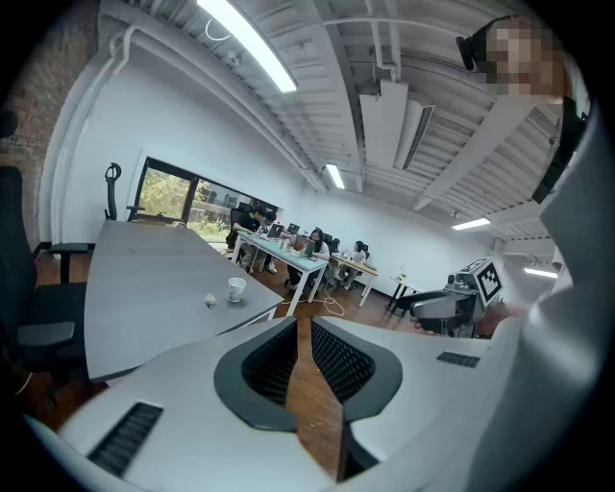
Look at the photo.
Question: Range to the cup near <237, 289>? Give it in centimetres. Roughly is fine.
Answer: 56 cm

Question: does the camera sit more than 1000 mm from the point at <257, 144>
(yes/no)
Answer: yes

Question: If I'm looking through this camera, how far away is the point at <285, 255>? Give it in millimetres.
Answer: 1649 mm

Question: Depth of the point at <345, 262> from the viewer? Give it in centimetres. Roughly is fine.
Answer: 285 cm

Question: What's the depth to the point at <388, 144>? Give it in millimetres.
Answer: 1663 mm

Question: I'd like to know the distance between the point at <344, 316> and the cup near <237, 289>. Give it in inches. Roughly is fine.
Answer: 82 in

